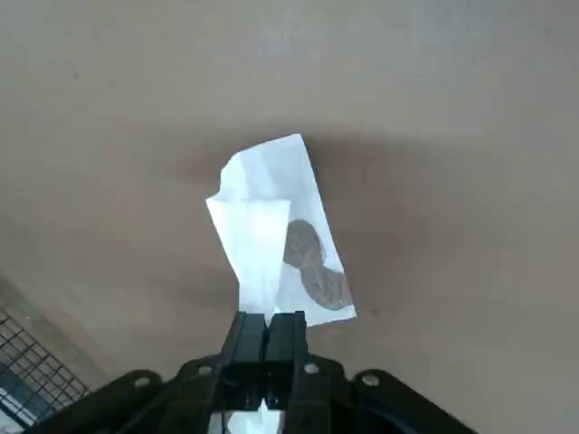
- Let me check the distance from the point at 156,345 to the white tissue at 272,227. No need to be exact. Don't use digits.
- one hundred sixty-seven millimetres
- Between the point at 107,170 and the point at 355,250, how far is it? No need to be exact. Don't use digits.
- one hundred sixty-five millimetres
- Compare the depth of the white tissue at 272,227 and the point at 107,170; which is closer to the camera?
- the white tissue at 272,227
- Estimate how far from the lens the point at 484,274 is. No need to be exact. Don't use digits.
- two hundred eighteen millimetres
- How far away does the point at 353,338 sit from the point where this was shot? No need to be exact. Don't use digits.
- two hundred forty-three millimetres
- Now determine: the point at 355,250 or the point at 156,345, which is farther from the camera?
- the point at 156,345
